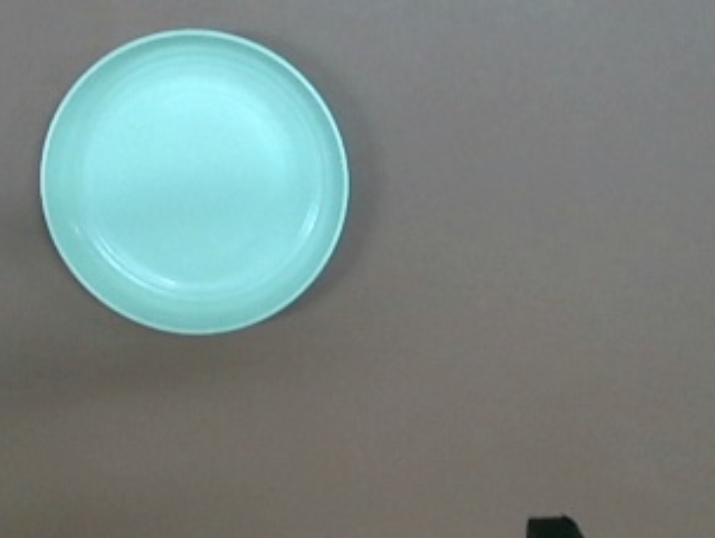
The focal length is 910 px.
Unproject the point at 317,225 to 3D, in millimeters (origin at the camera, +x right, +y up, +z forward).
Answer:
(-27, 30, 601)

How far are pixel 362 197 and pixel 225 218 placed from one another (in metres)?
0.093

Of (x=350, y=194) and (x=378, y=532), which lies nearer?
(x=350, y=194)

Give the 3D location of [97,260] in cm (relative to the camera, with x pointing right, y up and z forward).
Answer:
(-17.2, 0.6, 59.8)

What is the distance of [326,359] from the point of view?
64.0cm

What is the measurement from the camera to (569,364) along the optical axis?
0.651 m

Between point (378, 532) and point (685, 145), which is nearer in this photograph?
point (685, 145)

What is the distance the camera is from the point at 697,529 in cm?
68.9

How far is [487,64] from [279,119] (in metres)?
0.142

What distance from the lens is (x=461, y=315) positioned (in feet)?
2.091

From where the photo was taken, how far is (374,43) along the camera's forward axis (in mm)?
588

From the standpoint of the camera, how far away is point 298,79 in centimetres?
56.8

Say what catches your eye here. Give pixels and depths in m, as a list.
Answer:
- pale green plate (192, 180): 0.595 m

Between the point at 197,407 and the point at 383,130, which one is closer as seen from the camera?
the point at 383,130

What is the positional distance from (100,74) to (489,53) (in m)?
0.253

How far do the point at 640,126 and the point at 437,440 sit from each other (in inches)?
10.21

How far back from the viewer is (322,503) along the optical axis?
66.7cm

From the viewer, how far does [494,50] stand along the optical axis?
59.4cm
